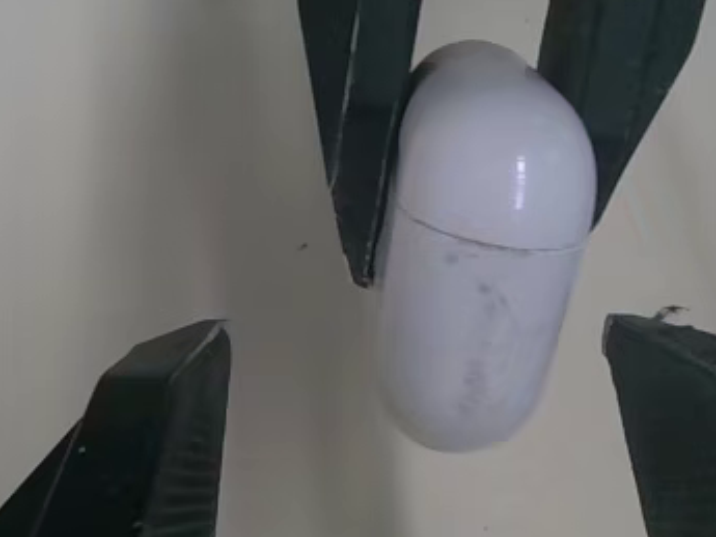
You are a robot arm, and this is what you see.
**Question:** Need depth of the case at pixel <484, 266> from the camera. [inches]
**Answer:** Approximately 3.3 in.

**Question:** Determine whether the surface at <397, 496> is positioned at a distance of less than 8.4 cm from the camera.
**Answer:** No.

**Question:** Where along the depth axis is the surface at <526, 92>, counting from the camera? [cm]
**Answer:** The camera is 9.3 cm from the surface at <526, 92>.

